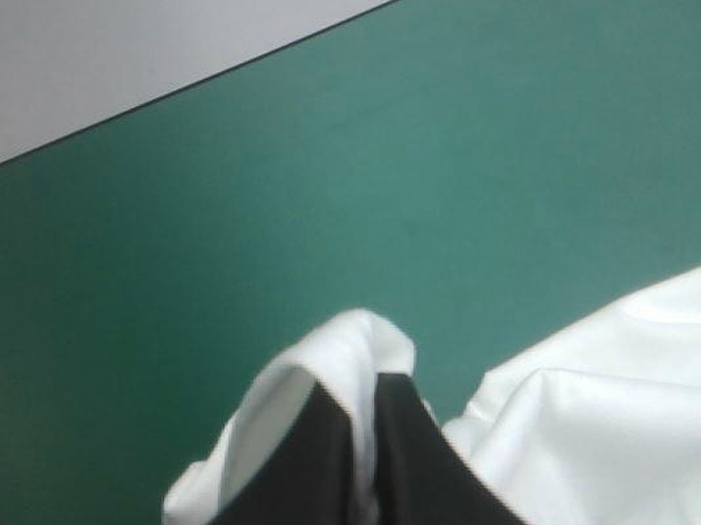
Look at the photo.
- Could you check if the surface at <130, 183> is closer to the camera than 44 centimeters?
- Yes.
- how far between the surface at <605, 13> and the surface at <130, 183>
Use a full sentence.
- A straight line from the surface at <605, 13> to the surface at <130, 183> would be 23.1 centimeters long.
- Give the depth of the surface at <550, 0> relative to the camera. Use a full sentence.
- Along the camera's viewing axis, the surface at <550, 0> is 31.0 centimeters out.
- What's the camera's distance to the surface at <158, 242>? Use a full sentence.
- Along the camera's viewing axis, the surface at <158, 242> is 27.6 centimeters out.
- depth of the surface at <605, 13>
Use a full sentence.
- The surface at <605, 13> lies at roughly 30.0 centimeters from the camera.
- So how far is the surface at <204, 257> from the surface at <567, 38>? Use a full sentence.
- The Euclidean distance from the surface at <204, 257> to the surface at <567, 38> measures 19.2 centimeters.
